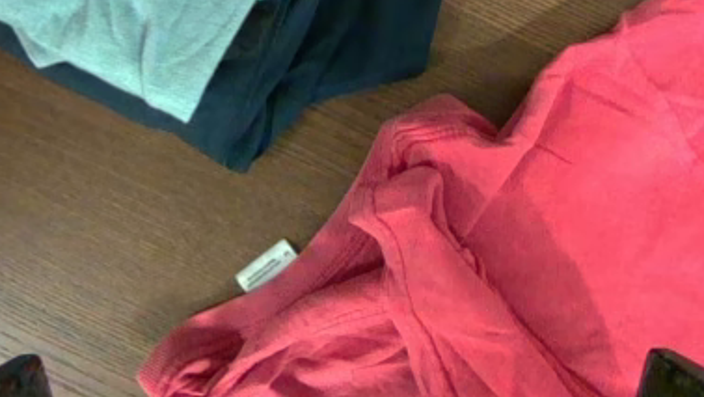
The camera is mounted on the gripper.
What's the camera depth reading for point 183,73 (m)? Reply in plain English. The camera is separated from point 183,73 by 0.242 metres.
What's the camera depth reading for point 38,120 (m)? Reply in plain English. The camera is separated from point 38,120 by 0.314 metres.
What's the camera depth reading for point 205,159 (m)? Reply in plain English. The camera is separated from point 205,159 by 0.314 metres.
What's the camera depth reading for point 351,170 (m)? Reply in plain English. The camera is separated from point 351,170 by 0.312 metres.
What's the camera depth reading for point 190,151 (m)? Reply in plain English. The camera is separated from point 190,151 by 0.313 metres.
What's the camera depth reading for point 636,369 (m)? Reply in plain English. The camera is separated from point 636,369 by 0.308 metres.
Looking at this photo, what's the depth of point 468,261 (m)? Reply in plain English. Point 468,261 appears at a camera distance of 0.291 metres.
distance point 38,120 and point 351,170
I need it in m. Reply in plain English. Point 38,120 and point 351,170 are 0.166 metres apart.
